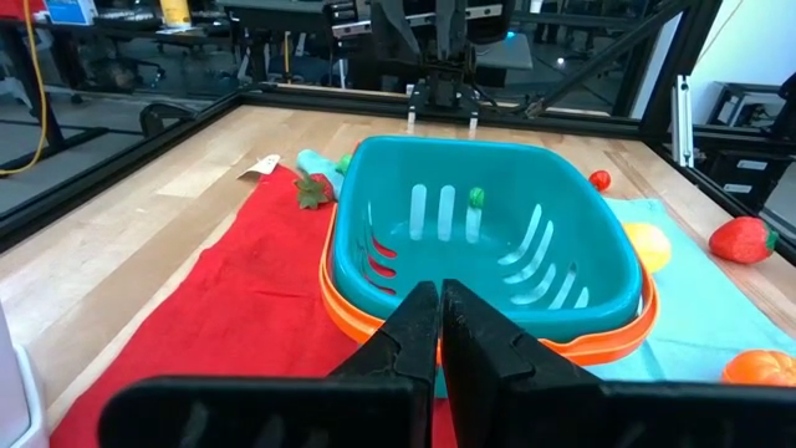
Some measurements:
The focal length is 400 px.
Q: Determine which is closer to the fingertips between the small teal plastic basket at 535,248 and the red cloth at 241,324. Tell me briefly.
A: It's the red cloth that's closer.
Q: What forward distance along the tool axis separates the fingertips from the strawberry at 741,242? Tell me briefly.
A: Estimated 248 mm.
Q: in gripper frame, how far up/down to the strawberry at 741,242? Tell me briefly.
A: The gripper should go 83 mm down.
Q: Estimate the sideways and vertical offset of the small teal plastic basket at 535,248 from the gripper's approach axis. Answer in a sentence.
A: The gripper should go 99 mm to the right and 73 mm down.
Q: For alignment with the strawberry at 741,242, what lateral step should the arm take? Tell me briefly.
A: It's 305 mm to the right.
